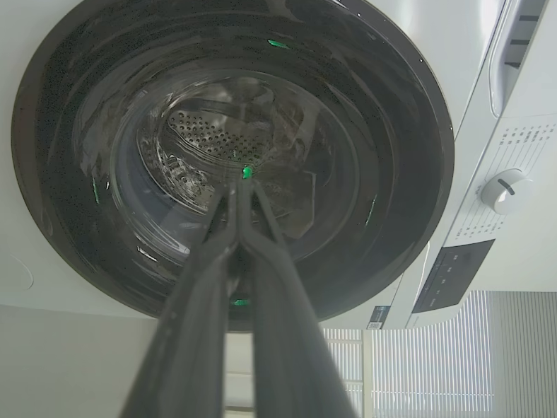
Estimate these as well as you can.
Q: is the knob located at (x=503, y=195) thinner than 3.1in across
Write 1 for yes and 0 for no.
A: 1
